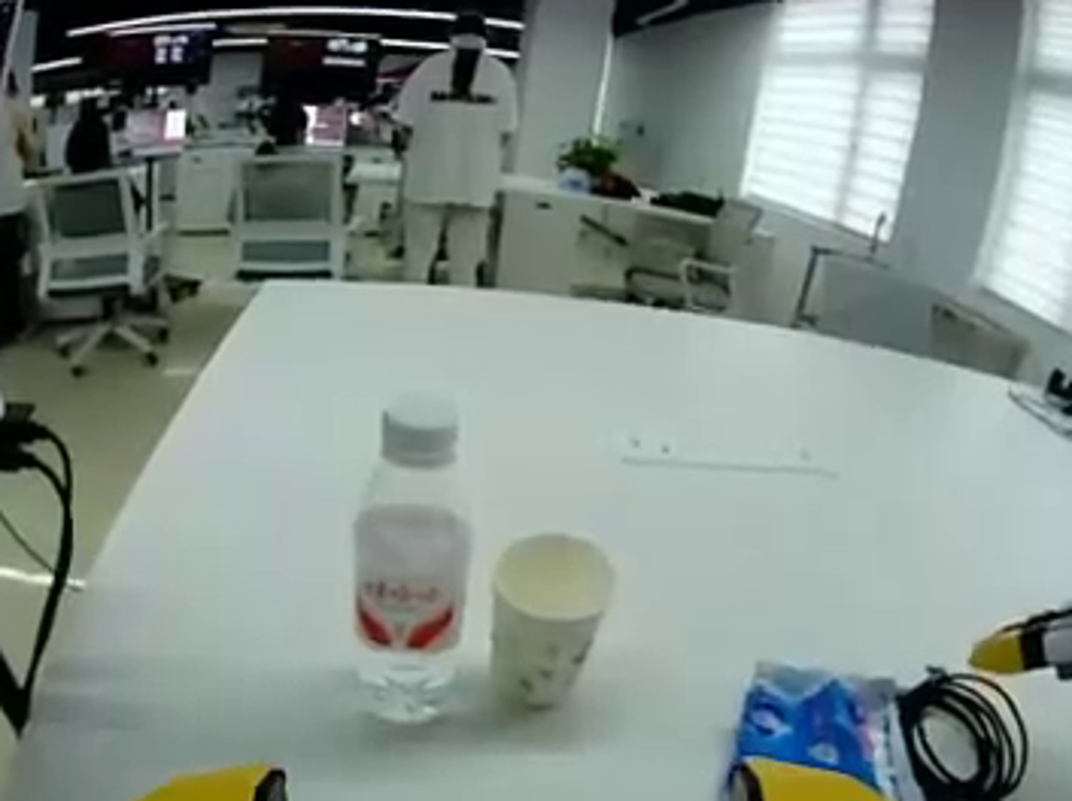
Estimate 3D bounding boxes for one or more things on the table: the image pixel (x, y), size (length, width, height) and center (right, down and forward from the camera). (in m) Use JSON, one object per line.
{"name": "paper cup", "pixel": [554, 593], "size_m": [0.065, 0.061, 0.081], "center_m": [0.005, 0.129, 0.346]}

